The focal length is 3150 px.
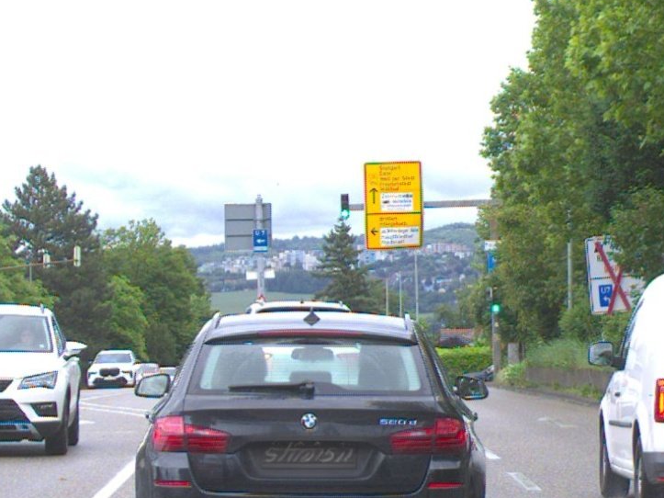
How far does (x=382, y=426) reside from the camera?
1537 centimetres

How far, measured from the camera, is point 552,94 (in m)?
79.1

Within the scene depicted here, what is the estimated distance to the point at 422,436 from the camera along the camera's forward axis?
15.4 meters

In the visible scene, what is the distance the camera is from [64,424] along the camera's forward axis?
3300cm

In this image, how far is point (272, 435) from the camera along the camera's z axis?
50.3 ft

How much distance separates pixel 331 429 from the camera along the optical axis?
1529 cm

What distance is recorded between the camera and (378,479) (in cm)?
1529

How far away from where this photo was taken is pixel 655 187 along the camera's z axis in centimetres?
5777
